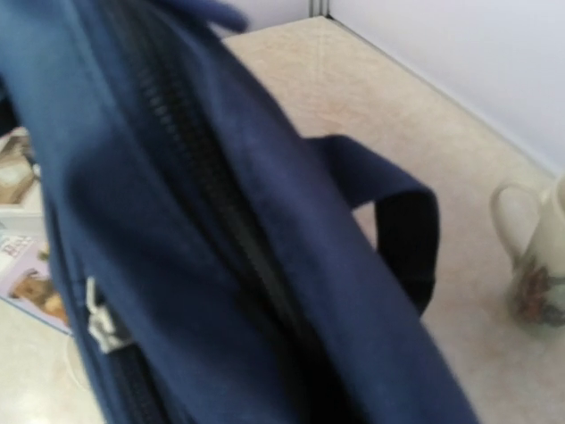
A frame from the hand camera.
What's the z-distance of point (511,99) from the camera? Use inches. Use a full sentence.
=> The estimated depth of point (511,99) from the camera is 22.9in.
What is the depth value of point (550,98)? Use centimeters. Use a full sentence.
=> In this image, the depth of point (550,98) is roughly 52.5cm.
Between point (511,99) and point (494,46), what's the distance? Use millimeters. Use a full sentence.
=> The straight-line distance between point (511,99) and point (494,46) is 76mm.
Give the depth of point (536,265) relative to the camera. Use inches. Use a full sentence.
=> Point (536,265) appears at a camera distance of 13.6in.
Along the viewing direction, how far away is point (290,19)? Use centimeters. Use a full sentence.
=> Seen from the camera, point (290,19) lies at a depth of 91.7cm.
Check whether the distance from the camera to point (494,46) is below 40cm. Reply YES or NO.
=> NO
